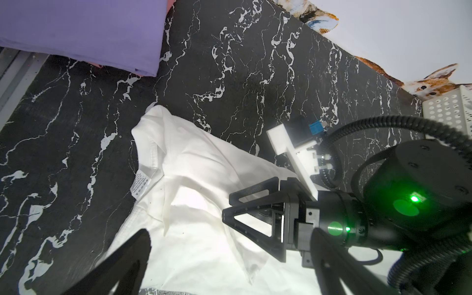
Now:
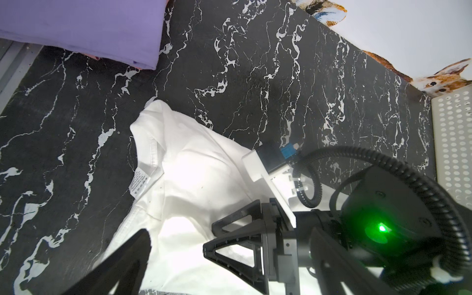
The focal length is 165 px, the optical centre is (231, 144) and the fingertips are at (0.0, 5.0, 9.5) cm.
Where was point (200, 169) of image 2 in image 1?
[199, 171]
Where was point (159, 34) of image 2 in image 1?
[160, 42]
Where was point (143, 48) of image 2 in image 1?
[144, 55]
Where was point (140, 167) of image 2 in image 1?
[140, 169]
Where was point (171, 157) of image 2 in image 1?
[171, 159]
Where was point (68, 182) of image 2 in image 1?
[72, 185]
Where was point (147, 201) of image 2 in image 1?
[148, 202]
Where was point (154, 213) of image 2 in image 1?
[155, 213]
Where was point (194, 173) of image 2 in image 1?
[193, 175]
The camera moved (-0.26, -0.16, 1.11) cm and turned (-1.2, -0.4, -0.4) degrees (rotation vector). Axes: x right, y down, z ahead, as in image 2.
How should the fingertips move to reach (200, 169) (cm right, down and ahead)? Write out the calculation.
Match in image 1: (199, 171)
Lens distortion: small
With the camera's turn undone = (199, 171) rotated by (1.2, 0.4, 0.4) degrees = (200, 167)
Disparity in y = 167 - 169 = -2 px, too small to triangulate
Depth: about 24.7 cm
Right of the camera = (x - centre x) * depth / focal length = (200 - 231) * 24.7 / 165 = -4.6 cm
Down from the camera = (y - centre y) * depth / focal length = (169 - 144) * 24.7 / 165 = 3.7 cm
Offset = (right, down, depth) - fingertips = (-4.6, 3.7, 24.7) - (0.0, 5.0, 9.5) = (-4.6, -1.3, 15.2) cm
Between the fingers? no
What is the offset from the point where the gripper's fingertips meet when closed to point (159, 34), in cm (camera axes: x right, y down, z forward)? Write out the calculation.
Match in image 1: (160, 42)
Lens distortion: small
With the camera's turn undone = (160, 42) rotated by (1.2, 0.4, 0.4) degrees = (161, 37)
Disparity in y = 37 - 34 = 3 px, too small to triangulate
Depth: about 22.8 cm
Right of the camera: about -9.8 cm
Down from the camera: about -14.2 cm
Offset = (right, down, depth) - fingertips = (-9.8, -14.2, 22.8) - (0.0, 5.0, 9.5) = (-9.8, -19.2, 13.3) cm
Between the fingers? no
